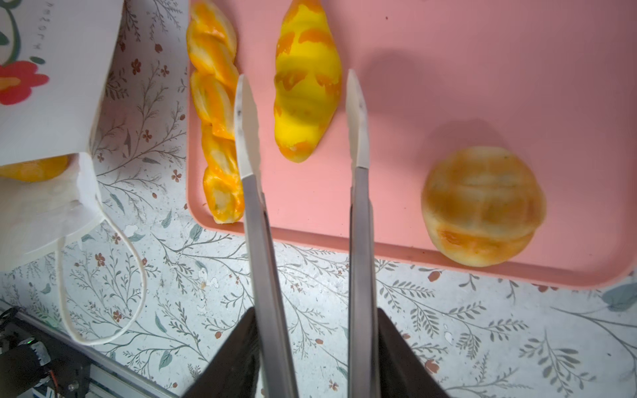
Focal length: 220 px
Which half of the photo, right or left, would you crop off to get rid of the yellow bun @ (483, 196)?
right
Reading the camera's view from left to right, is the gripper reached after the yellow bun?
no
